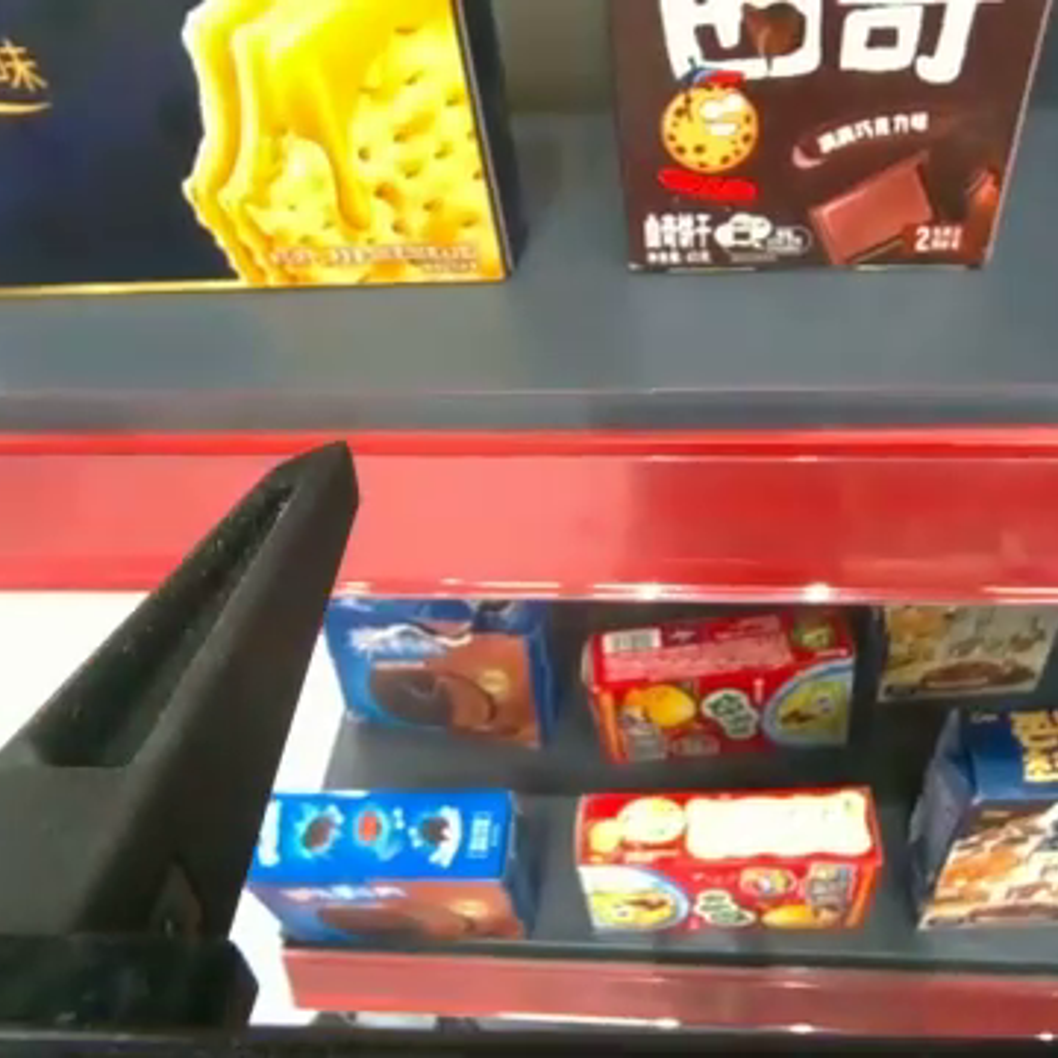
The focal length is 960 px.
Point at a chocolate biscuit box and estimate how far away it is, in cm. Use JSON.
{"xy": [818, 113], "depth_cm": 20.0}
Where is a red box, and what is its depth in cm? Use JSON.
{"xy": [721, 686], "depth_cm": 50.4}
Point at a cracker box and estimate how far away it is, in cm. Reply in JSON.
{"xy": [74, 145], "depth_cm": 21.1}
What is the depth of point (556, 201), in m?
0.258
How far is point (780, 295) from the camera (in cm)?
22.4
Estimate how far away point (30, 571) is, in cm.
22.1
